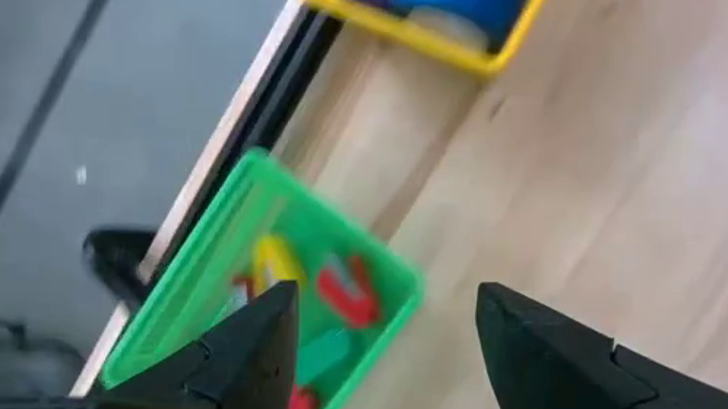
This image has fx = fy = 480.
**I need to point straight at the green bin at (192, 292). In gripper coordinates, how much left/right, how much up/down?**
Left 3.8 inches / down 2.6 inches.

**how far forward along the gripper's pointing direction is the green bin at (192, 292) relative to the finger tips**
Approx. 5.5 inches.

